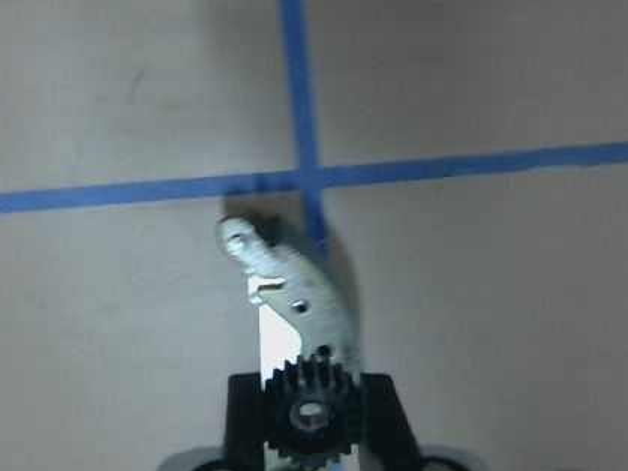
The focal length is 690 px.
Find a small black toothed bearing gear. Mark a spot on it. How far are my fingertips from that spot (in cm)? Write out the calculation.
Where the fingertips would meet: at (309, 416), depth ≈ 16.0 cm
Small black toothed bearing gear: at (314, 398), depth ≈ 14.9 cm
Ahead = object depth − fingertip depth = 14.9 − 16.0 = -1.1 cm
Right of the fingertips ≈ 0.0 cm
Down from the fingertips ≈ -0.8 cm
Total distance = √(ahead² + right² + down²) = √((-1.1)² + 0.0² + (-0.8)²) = 1.4 cm
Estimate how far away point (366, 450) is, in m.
0.143
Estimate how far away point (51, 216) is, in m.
0.313
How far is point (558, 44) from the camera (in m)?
0.286
